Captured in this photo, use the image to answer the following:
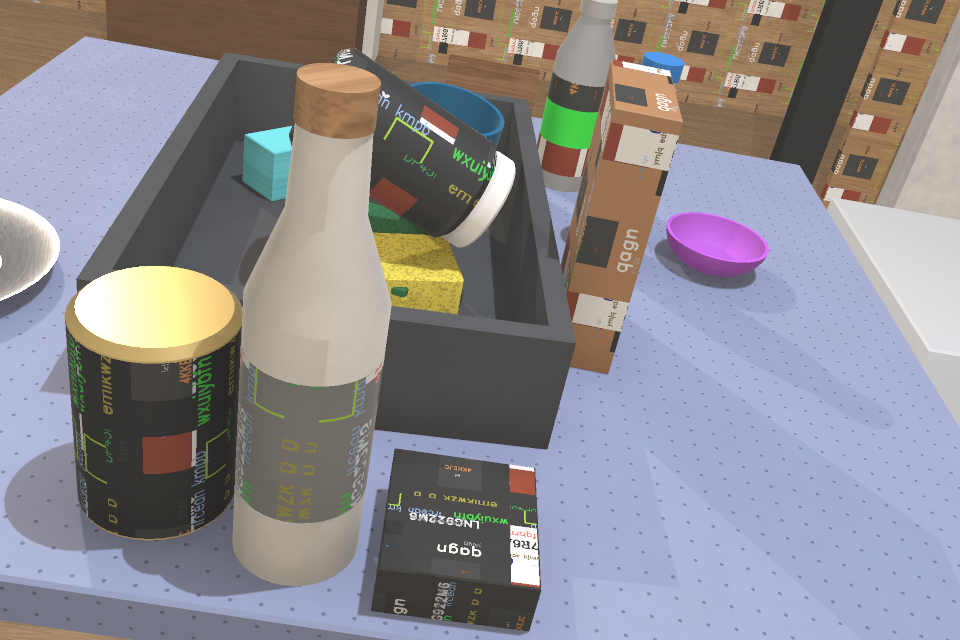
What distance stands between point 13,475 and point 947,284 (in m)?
1.682

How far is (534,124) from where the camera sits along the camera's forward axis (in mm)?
1001

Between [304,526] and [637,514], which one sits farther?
[637,514]

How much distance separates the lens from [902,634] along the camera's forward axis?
479 millimetres

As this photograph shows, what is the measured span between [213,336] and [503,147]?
0.485m

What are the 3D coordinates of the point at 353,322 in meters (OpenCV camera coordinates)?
(-0.049, 0.001, 0.371)

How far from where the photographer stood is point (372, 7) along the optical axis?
3180mm

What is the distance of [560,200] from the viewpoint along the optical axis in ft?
2.791

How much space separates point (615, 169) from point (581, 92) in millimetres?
284

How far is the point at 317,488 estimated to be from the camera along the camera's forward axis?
1.344 feet

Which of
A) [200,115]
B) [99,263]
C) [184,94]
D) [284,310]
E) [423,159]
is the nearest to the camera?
[284,310]

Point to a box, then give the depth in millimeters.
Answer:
[617,205], 567 millimeters

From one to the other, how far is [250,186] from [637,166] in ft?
1.131

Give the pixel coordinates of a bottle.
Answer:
[313,344]

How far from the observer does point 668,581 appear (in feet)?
1.582

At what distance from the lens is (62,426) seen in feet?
1.647

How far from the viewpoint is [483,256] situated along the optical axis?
0.732 metres

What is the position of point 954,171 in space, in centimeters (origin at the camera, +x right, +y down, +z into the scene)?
(134.0, -41.9, 270.5)

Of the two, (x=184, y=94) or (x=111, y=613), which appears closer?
(x=111, y=613)
